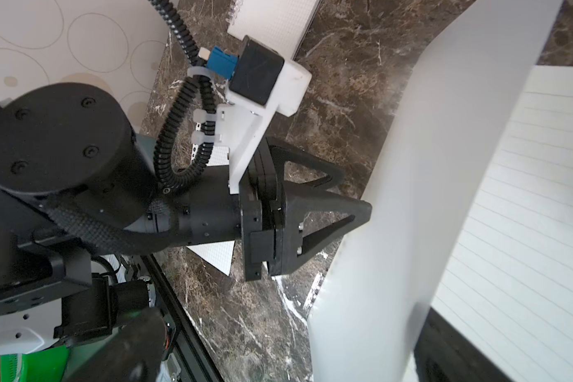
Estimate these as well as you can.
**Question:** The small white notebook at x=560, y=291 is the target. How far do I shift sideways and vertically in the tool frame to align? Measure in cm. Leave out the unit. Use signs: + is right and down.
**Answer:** [17.7, 6.0]

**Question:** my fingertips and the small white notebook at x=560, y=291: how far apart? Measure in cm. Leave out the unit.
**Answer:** 19.7

